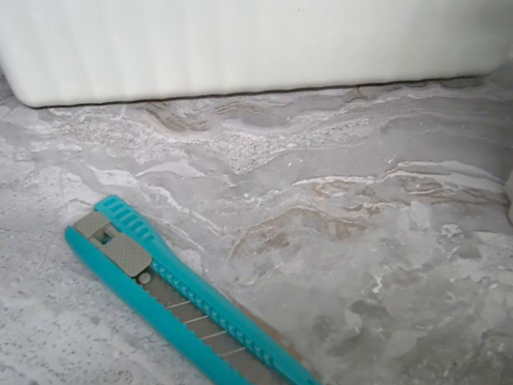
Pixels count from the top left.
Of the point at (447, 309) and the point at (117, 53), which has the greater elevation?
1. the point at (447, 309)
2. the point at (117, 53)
2.
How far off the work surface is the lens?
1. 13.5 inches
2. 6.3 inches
2.
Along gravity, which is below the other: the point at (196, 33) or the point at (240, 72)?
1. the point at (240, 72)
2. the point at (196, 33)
1.
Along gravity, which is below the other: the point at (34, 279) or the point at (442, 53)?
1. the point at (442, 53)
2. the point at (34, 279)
2.
